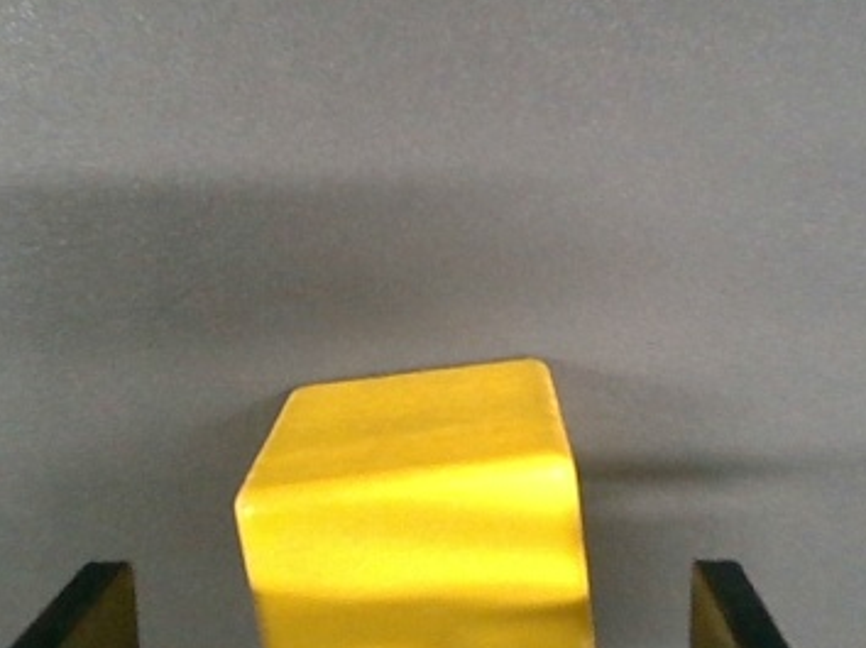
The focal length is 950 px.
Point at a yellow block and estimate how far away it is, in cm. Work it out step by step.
Pixel: (409, 502)
Edges: (253, 590), (583, 551)
Size in pixels = √((583 - 253)² + (590 - 551)²) = 332 px
Physical size ≈ 4.7 cm
Distance = focal length × physical size / size in pixels = 950 × 4.7 / 332 = 13.4 cm
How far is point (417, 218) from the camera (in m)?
0.176
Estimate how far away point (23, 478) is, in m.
0.185
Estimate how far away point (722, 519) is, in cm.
18.8
